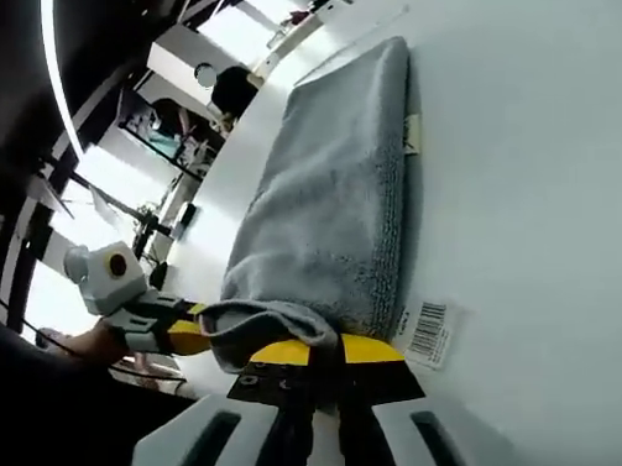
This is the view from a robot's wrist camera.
**From where the camera sits, does the barcode label located at (426,331) lie nearer than the spot at pixel (397,263)?**
Yes.

**What's the depth of the spot at pixel (481,42) in this frame?**
13.8 cm.

**Tell me how far into the scene the spot at pixel (479,178) sits, measured from the camera.**
11.0 cm.

**The spot at pixel (312,63) — depth?**
51.1 cm.

